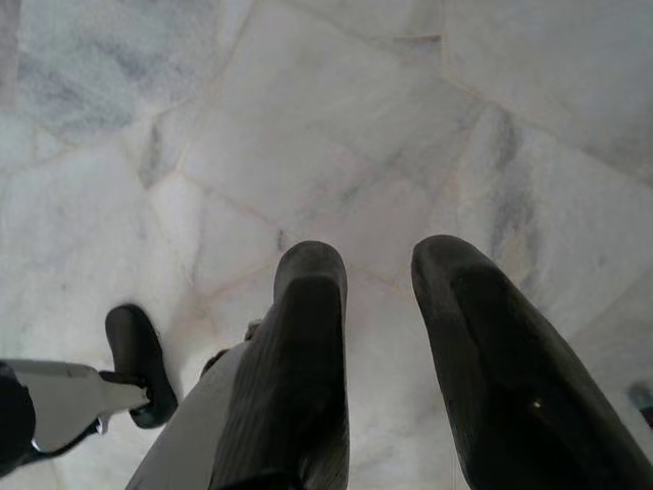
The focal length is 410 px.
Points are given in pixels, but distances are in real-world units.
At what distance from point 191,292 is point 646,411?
0.702 m

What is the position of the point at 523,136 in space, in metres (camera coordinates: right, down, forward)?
(0.299, -0.162, 0.619)

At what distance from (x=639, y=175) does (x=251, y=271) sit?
0.608 m

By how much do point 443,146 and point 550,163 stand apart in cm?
16.5

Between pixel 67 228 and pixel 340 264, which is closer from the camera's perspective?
pixel 340 264

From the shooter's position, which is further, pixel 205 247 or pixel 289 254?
pixel 205 247

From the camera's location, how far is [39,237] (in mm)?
653

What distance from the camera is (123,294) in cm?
64.8

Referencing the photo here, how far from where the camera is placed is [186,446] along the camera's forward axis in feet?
0.408

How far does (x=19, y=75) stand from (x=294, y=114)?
0.440m

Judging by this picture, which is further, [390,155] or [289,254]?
[390,155]

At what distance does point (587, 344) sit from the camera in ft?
2.067

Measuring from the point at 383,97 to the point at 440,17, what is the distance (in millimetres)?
147

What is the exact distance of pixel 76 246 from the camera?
0.650 meters

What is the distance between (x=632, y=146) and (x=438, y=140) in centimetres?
29.3

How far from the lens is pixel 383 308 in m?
0.634

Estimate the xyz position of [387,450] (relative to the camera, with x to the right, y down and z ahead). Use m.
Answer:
(0.095, 0.324, 0.642)

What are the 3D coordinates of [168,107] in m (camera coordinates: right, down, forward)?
(-0.245, -0.210, 0.635)

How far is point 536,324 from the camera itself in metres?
0.066

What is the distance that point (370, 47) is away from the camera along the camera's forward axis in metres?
0.621

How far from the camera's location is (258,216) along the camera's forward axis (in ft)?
2.084
